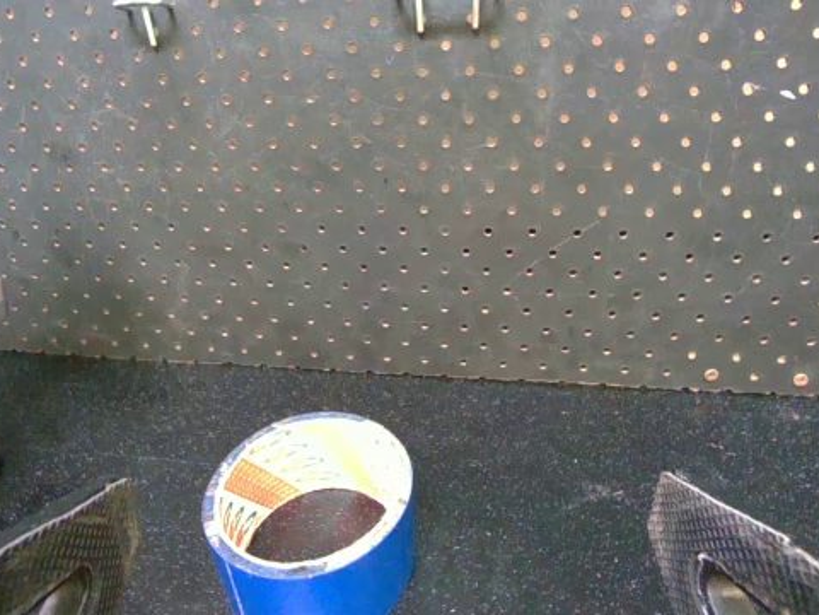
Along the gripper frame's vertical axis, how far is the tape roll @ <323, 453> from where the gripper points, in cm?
12.2 cm down
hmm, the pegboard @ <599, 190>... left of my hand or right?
Right
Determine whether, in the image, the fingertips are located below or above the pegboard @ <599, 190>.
Below
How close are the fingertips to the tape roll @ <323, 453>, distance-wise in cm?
19.0 cm
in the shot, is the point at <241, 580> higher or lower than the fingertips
Lower
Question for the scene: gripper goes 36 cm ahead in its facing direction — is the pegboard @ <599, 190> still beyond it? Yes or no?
No
